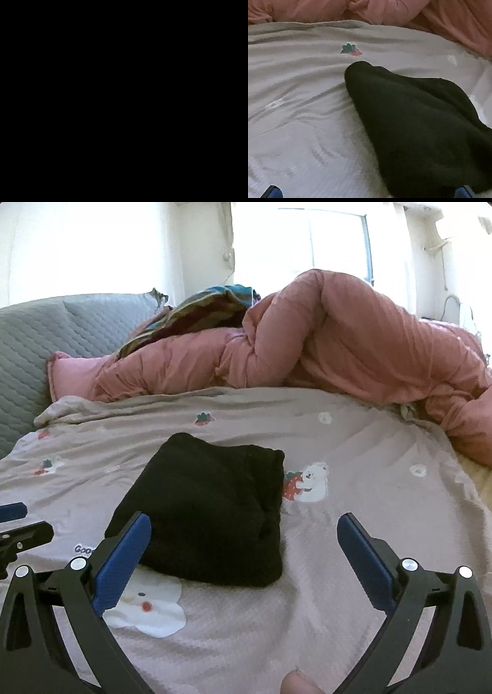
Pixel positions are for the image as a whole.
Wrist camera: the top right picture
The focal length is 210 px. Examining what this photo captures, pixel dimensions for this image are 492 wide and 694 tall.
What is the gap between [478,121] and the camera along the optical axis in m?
0.286

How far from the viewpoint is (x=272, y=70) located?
38.3 centimetres

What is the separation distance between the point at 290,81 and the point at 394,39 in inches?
13.16

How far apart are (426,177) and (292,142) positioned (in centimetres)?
17.5

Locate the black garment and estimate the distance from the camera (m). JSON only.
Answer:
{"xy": [422, 135], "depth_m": 0.215}

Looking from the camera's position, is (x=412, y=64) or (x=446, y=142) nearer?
(x=446, y=142)

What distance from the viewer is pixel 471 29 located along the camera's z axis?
24.10 inches

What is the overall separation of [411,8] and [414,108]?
42.4 cm

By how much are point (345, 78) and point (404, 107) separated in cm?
13.7

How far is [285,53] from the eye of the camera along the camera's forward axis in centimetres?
44.9

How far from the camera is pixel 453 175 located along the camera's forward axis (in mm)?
200

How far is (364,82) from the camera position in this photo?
1.029ft

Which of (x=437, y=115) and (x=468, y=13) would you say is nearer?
(x=437, y=115)

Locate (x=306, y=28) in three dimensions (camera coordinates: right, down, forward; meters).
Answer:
(-0.168, -0.195, 0.535)

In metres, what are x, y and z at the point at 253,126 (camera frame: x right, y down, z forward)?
(-0.170, 0.034, 0.274)

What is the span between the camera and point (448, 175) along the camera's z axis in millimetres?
197

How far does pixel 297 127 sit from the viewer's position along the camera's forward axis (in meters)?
0.288

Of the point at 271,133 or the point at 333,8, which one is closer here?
the point at 271,133
